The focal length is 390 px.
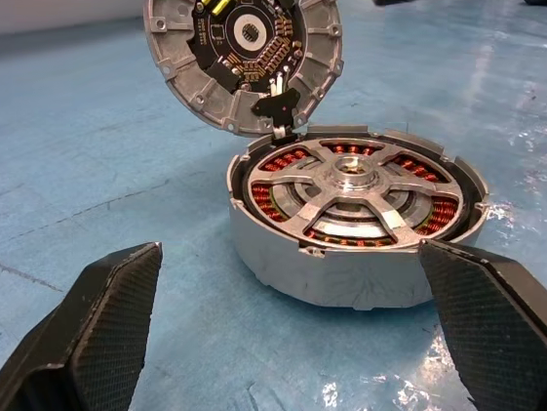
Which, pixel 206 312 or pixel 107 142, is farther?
pixel 107 142

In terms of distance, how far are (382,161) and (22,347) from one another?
0.14 meters

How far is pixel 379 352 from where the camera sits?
4.73 inches

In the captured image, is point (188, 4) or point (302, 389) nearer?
point (302, 389)

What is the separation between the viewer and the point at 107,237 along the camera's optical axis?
16.4 cm

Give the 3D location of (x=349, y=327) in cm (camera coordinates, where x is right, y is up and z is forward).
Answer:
(2.6, -4.1, 12.9)

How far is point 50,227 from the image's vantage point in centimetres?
16.9

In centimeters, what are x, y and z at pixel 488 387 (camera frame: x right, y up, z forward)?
(4.1, -3.5, 7.3)

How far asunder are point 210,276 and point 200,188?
0.212 feet

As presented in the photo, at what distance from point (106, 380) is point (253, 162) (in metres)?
0.11

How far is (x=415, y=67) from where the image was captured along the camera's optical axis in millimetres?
381

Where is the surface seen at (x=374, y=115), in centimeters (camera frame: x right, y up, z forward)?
(7.2, 6.4, 27.8)

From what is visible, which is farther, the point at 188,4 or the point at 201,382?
the point at 188,4

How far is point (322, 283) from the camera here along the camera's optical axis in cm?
12.1

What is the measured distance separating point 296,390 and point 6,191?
179mm

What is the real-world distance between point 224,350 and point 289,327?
2.3cm

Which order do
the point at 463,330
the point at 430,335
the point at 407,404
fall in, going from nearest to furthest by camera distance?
the point at 463,330, the point at 407,404, the point at 430,335

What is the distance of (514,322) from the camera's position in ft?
0.22

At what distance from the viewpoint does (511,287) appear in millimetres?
70

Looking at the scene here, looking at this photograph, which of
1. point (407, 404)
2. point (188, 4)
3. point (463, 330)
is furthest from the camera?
point (188, 4)

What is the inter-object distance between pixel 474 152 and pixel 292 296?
0.544ft

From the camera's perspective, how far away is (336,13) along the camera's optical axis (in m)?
0.18

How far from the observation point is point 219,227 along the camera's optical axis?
0.563ft
